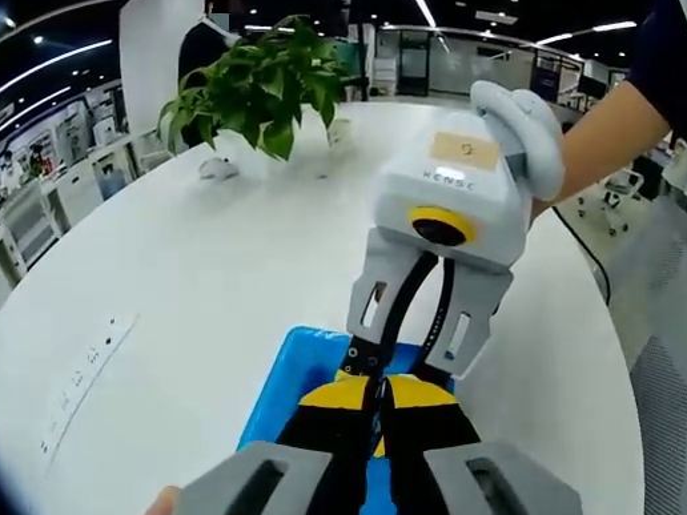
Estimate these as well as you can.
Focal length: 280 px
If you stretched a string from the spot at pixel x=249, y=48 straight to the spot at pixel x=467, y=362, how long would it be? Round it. 61 cm.
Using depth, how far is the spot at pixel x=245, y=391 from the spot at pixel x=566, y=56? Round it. 710 cm.
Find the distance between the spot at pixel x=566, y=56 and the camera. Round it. 329 cm.
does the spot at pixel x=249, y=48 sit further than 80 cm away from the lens No.
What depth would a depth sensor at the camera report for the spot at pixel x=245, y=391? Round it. 22 cm.
